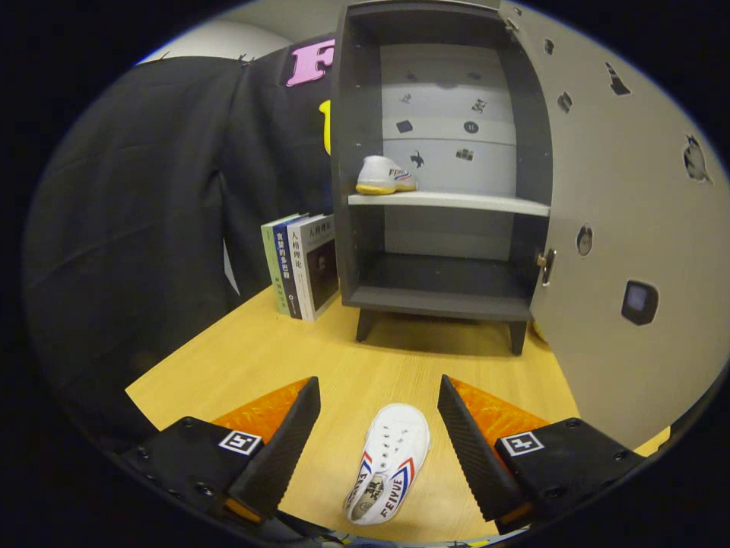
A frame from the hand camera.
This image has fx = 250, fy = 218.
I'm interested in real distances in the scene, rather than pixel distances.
The vector from the spot at column 512, row 417 to the spot at column 514, row 428 has a length of 1 centimetre.
The vector from the spot at column 495, row 435 to the spot at column 230, row 433 has a length of 10 centimetres.
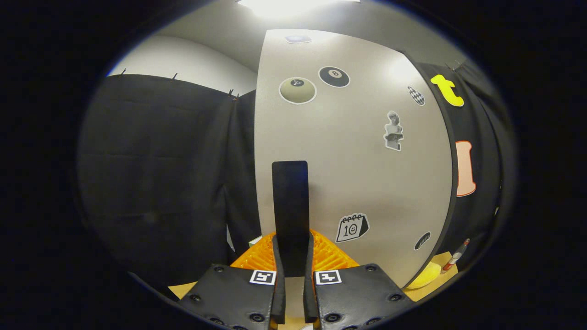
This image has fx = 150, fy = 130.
The vector from the handle near column 289, row 201 to the spot at column 355, row 206 has a length of 8 centimetres.
The vector from the spot at column 351, row 178 to the spot at column 297, row 70 has a length of 17 centimetres.
